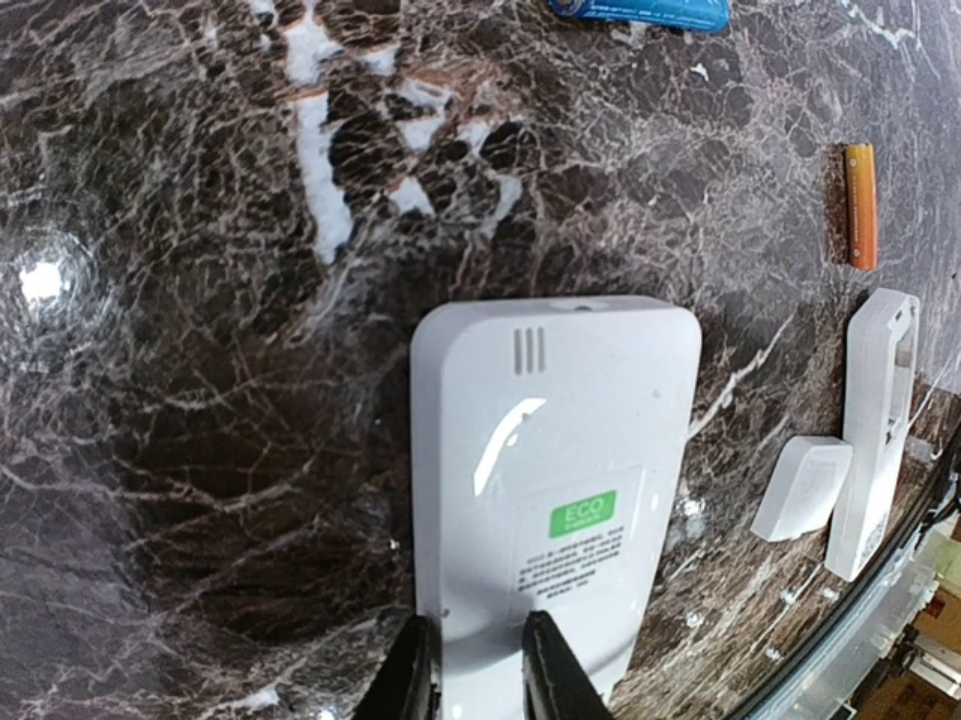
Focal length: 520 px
1. Please say which way the blue battery at (712, 21) must be moved horizontally for it to be centred in this photo.
left
2. What's the vertical direction in the image for the gripper to retreat from the orange battery at (859, 156)?
down
3. in this photo, which way does the blue battery at (712, 21) have to slide to end up at the orange battery at (859, 156): right or left?
right
4. To end up at the orange battery at (859, 156), does the blue battery at (712, 21) have to move farther from the camera or closer to it?
farther
